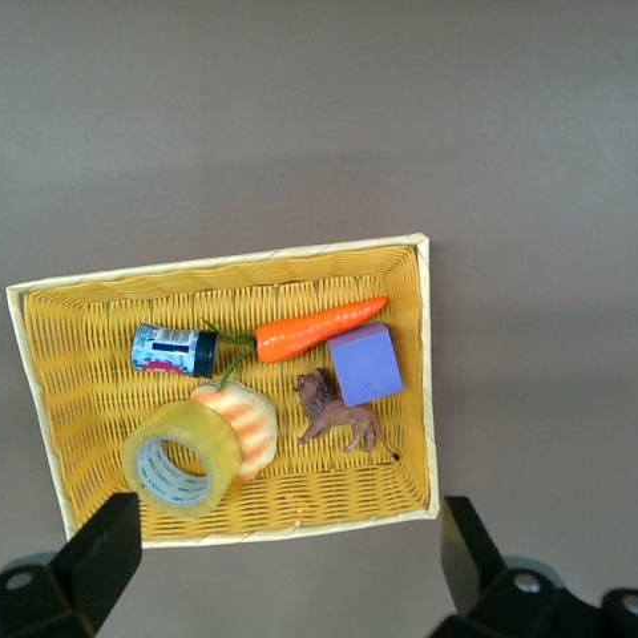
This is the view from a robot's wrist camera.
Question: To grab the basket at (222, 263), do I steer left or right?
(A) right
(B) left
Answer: (B) left

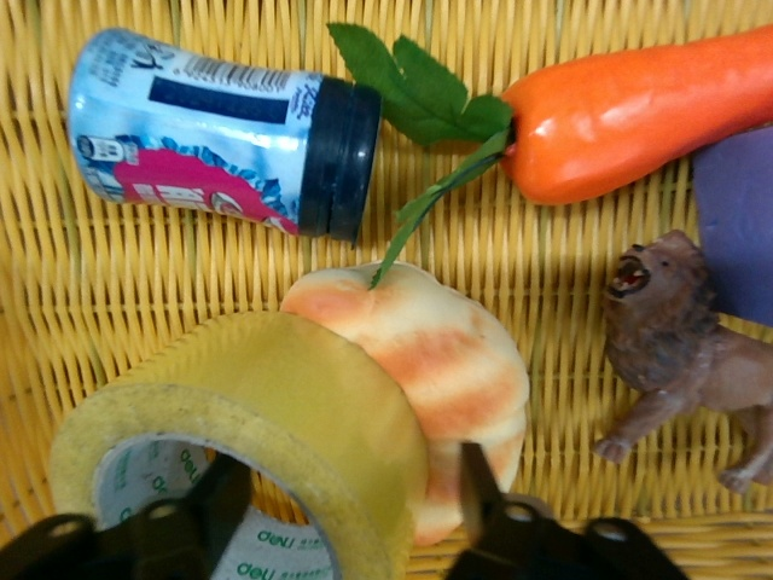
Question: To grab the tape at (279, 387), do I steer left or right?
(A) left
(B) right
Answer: (A) left

